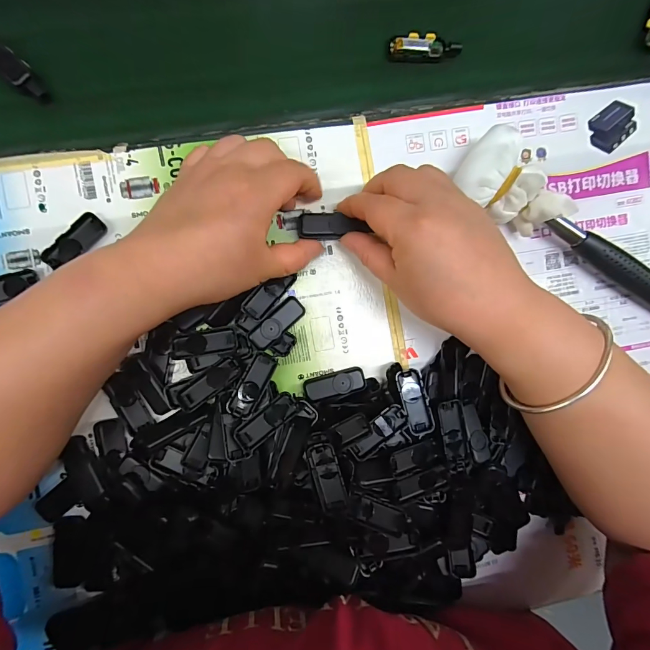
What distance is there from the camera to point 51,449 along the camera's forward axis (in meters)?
0.200

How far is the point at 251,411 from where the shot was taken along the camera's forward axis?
0.796 feet

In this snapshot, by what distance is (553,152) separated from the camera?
0.916ft

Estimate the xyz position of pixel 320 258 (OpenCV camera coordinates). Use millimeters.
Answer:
(-4, -50, 265)

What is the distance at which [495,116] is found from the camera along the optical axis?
0.897 ft

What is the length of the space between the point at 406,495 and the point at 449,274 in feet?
0.502

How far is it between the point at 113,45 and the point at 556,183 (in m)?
0.351

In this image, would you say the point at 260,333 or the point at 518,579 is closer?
the point at 260,333

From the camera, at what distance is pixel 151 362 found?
0.252m

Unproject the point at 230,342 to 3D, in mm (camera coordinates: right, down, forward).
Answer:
(-68, 12, 253)

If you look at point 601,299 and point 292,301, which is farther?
point 601,299

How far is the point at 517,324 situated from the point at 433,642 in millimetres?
189

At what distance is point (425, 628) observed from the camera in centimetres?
21.4

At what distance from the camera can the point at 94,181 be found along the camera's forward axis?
24.8 centimetres

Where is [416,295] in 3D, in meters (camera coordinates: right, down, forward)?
(0.055, -0.018, 0.212)

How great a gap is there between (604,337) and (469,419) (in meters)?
0.101

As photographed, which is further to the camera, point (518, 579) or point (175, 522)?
point (518, 579)

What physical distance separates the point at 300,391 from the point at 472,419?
129 mm

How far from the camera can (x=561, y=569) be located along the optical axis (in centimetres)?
28.6

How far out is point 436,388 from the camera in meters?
0.262

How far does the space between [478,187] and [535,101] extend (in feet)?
0.329
